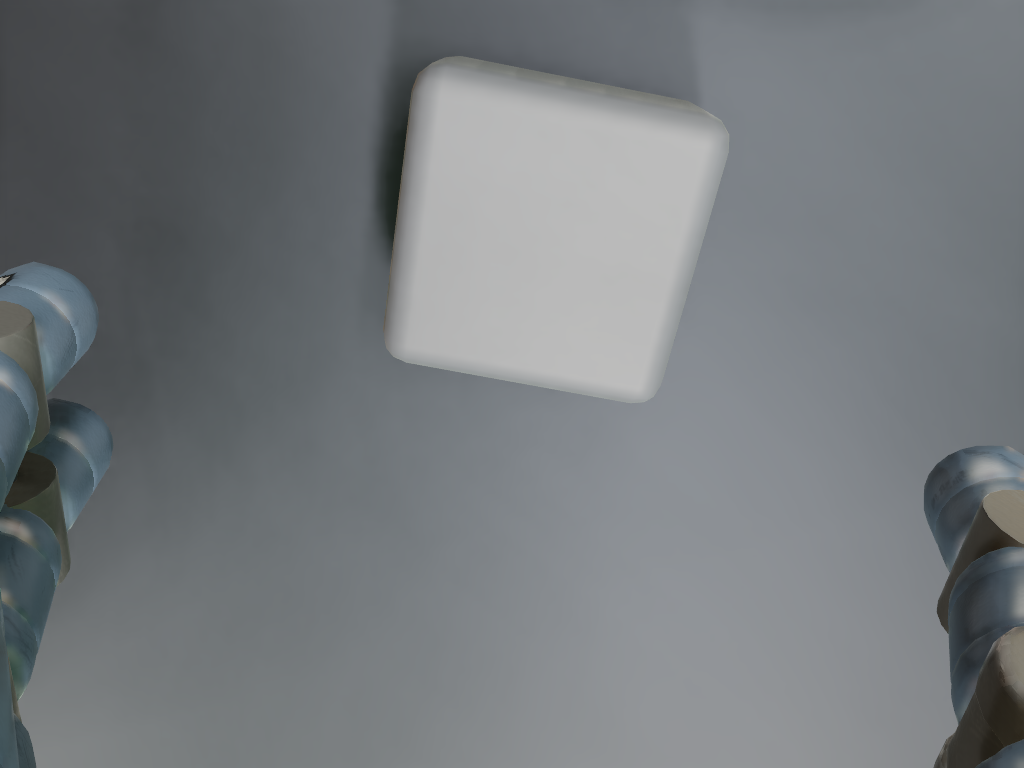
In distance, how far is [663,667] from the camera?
319 millimetres

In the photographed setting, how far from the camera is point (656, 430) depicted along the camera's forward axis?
0.273 metres

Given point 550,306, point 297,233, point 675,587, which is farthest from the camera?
point 675,587

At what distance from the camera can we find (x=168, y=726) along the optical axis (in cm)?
34.4

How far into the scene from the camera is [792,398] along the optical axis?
0.266 m

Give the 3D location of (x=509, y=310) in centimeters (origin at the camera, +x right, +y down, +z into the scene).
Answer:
(-0.1, -1.9, 20.9)

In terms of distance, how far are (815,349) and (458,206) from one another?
0.132 meters

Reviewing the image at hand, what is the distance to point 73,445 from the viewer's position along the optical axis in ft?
0.400

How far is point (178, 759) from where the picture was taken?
0.352 meters

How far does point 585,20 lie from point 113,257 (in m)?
0.164

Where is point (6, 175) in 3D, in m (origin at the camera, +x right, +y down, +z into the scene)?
(-0.156, -0.064, 0.245)

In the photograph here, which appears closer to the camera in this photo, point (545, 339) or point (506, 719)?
point (545, 339)

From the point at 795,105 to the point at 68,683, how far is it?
1.166 feet

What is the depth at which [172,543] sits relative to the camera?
302mm

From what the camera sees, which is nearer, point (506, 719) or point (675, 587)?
point (675, 587)

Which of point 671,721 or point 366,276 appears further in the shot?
point 671,721

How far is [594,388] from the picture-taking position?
0.219 metres

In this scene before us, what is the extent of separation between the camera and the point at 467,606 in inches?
12.18

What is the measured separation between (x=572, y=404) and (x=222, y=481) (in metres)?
0.131

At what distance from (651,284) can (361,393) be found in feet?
0.374

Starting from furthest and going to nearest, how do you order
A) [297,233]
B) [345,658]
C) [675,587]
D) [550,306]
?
[345,658]
[675,587]
[297,233]
[550,306]

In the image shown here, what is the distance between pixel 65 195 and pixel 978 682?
26.5 cm

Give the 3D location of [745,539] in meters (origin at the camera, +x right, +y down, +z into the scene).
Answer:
(0.086, 0.057, 0.291)
